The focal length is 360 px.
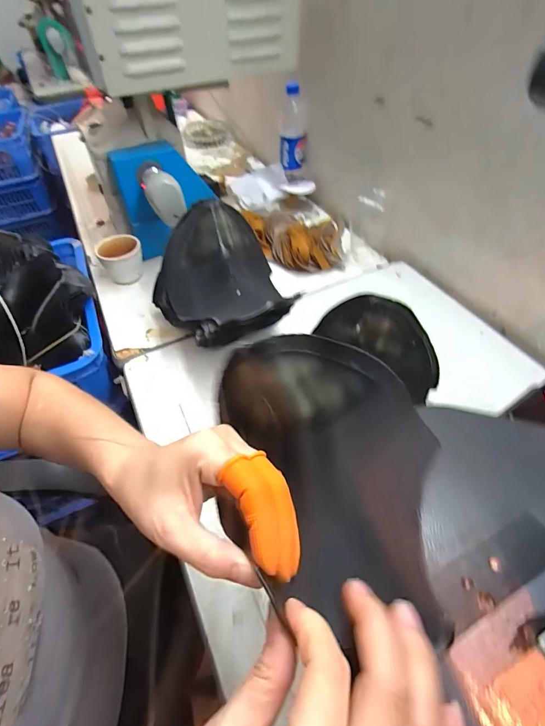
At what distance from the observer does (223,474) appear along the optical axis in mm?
191

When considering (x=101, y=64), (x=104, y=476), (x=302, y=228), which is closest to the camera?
(x=104, y=476)

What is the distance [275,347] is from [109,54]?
21.71 inches

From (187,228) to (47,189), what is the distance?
1.24 m

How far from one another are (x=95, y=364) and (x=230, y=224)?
304 mm

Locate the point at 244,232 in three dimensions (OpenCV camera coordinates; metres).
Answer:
(-0.041, -0.188, 0.516)

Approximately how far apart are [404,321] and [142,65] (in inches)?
20.22

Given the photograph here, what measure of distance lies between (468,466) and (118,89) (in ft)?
2.13

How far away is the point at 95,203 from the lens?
947 millimetres

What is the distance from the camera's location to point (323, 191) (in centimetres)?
87.0

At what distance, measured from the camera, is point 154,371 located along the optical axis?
55.5 cm

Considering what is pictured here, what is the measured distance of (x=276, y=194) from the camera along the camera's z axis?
875 mm

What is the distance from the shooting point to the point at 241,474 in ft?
0.62

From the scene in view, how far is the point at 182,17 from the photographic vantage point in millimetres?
494

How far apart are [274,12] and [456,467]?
26.70 inches

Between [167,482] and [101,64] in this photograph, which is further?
[101,64]

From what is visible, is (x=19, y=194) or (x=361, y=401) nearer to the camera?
(x=361, y=401)

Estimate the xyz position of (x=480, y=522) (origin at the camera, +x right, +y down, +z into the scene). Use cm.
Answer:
(13.2, 10.1, 24.2)

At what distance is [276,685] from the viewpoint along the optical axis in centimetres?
16.0

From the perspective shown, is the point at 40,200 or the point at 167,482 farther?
the point at 40,200

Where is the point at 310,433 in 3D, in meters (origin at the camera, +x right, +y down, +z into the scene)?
(0.024, 0.045, 0.238)

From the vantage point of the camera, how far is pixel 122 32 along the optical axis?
470 millimetres

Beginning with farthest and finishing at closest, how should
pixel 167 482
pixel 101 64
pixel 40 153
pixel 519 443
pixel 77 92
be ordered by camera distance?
pixel 77 92 → pixel 40 153 → pixel 101 64 → pixel 519 443 → pixel 167 482
